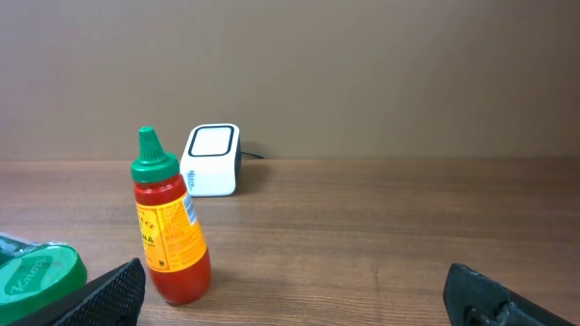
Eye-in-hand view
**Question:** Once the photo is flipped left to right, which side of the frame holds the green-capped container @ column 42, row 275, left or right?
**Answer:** right

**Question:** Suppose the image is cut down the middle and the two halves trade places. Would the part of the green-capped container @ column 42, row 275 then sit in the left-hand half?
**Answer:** no

